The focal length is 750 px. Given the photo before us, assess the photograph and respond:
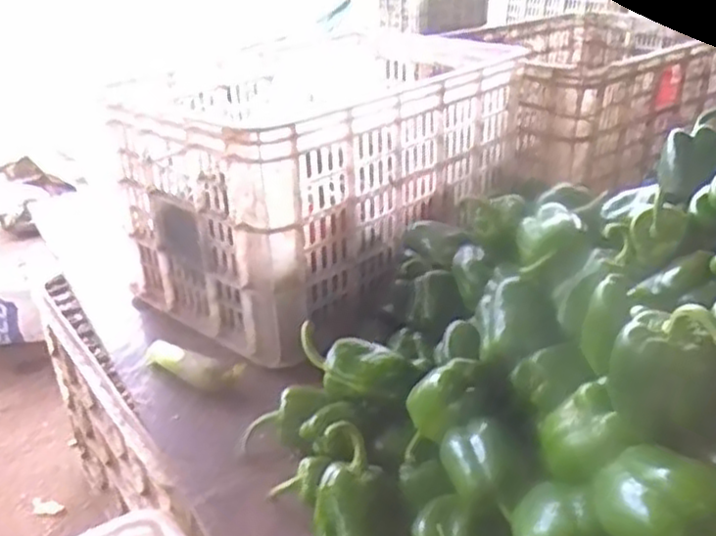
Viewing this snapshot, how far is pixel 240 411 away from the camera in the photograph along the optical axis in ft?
2.676

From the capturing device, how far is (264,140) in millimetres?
774

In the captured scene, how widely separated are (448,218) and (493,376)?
443 millimetres

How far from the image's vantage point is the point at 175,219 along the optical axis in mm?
954

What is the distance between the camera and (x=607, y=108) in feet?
3.878

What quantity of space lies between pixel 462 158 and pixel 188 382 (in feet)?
1.611

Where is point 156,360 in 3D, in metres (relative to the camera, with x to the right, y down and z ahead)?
(-0.246, 0.113, 0.908)

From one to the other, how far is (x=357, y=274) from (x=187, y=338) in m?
0.267

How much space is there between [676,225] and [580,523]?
25.6cm

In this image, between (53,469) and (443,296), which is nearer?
(443,296)

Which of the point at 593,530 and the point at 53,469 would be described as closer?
the point at 593,530

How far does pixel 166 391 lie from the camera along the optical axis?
875 mm

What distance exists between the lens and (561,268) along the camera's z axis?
689 mm

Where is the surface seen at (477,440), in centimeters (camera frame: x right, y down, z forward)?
(9.7, 14.0, 60.3)

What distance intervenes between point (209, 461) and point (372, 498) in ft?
0.677

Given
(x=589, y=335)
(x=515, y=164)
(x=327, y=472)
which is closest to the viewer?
(x=589, y=335)

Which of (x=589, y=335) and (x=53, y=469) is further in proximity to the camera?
(x=53, y=469)

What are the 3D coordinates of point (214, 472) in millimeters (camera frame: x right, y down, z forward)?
(-144, 207, 753)

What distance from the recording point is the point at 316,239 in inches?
34.39

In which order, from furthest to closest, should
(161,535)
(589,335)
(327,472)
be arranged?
(161,535) > (327,472) > (589,335)

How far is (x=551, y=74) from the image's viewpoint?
1142mm

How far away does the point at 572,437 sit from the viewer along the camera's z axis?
560 mm

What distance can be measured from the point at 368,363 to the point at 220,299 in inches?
11.66
